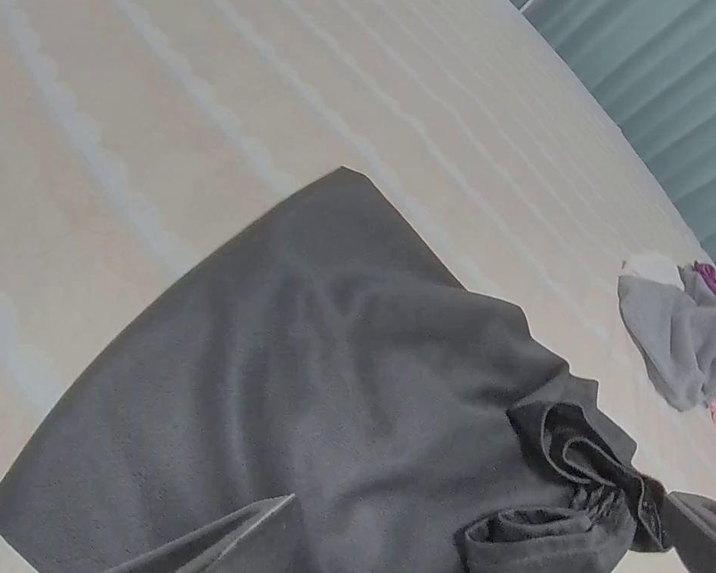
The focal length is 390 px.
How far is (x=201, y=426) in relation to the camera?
14.0cm

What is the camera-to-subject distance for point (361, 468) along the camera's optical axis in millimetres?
154

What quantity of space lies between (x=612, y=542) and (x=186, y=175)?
0.932 ft

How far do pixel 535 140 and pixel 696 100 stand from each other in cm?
120.5

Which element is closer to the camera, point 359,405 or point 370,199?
point 359,405

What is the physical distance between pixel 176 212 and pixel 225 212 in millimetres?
24

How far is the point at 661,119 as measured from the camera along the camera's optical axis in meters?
1.132

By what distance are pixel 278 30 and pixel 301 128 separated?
11.8 cm

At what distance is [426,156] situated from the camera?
0.318 m

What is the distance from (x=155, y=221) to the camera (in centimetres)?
18.3

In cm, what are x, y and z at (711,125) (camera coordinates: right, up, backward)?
(124.8, 64.7, -101.7)

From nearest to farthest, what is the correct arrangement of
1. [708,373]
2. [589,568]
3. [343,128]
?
[589,568] → [343,128] → [708,373]

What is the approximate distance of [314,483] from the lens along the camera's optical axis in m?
0.144

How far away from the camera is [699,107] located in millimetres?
1018

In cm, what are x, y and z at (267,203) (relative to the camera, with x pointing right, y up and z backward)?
(-5.0, 4.4, -21.9)

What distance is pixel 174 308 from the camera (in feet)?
0.523

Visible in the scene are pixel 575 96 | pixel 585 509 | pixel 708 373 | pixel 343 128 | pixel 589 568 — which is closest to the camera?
pixel 589 568

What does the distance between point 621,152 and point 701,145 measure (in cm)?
67.1

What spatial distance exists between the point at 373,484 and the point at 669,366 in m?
0.371

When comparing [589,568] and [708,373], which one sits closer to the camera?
[589,568]

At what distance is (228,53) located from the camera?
262mm

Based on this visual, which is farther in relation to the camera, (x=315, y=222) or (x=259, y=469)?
(x=315, y=222)

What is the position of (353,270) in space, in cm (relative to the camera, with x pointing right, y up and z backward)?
(-0.3, 0.8, -20.5)
